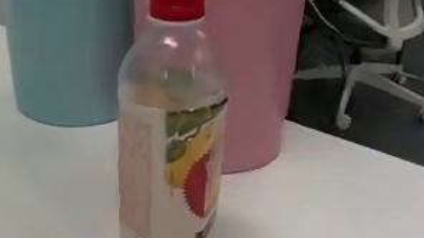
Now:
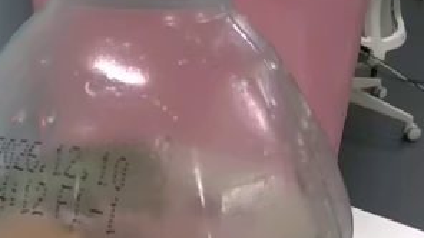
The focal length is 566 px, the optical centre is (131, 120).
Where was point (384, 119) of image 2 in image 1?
[402, 103]
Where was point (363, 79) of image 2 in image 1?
[385, 65]
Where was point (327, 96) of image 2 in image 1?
[276, 55]
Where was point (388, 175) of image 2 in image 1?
[400, 152]
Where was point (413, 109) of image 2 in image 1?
out of view
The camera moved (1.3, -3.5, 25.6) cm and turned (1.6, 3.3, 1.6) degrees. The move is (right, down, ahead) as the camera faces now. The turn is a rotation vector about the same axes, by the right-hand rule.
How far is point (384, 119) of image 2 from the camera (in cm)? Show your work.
Match in image 1: (402, 103)
Lens distortion: small
With the camera's turn undone = (402, 103) rotated by (-1.6, -3.3, -1.6) degrees = (362, 112)
Disparity in x = 362 - 384 = -22 px
Pixels from centre = 362 - 131 = 231 px
Depth = (focal length * move right - pixels from centre * move ahead) / disparity = (566 * 1.3 - 231 * 25.6) / (-22) = (735.8 - 5913.6) / (-22) = -5177.8 / (-22) = 235.4 cm
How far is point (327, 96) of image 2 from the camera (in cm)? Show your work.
Match in image 1: (276, 55)
Lens distortion: small
With the camera's turn undone = (276, 55) rotated by (-1.6, -3.3, -1.6) degrees = (240, 68)
Disparity in x = 240 - 327 = -87 px
Pixels from centre = 240 - 131 = 109 px
Depth = (focal length * move right - pixels from centre * move ahead) / disparity = (566 * 1.3 - 109 * 25.6) / (-87) = (735.8 - 2790.4) / (-87) = -2054.6 / (-87) = 23.6 cm
